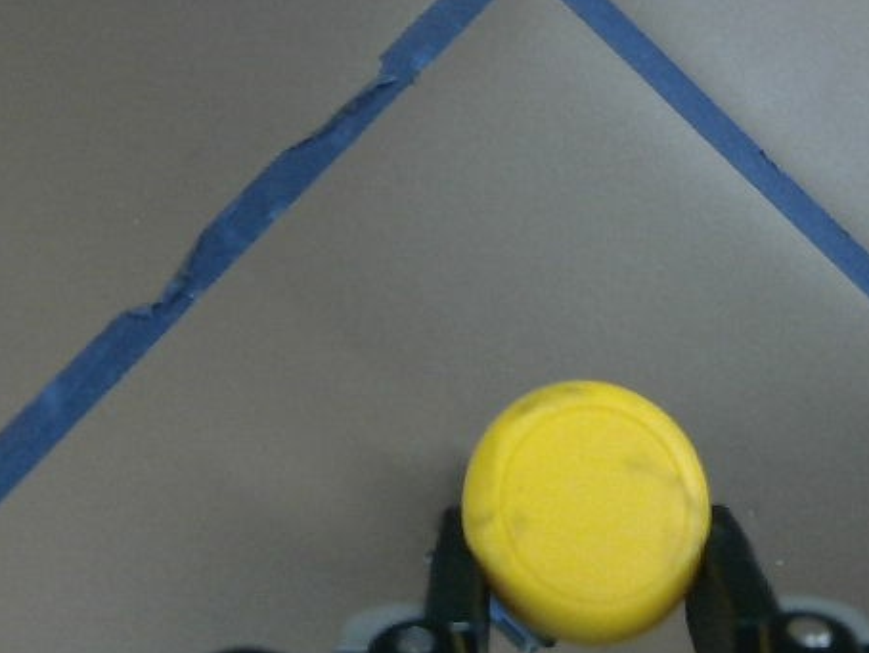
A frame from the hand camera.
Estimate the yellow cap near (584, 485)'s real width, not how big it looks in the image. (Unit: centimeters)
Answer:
4.1 centimeters
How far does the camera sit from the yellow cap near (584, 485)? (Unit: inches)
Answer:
5.9 inches
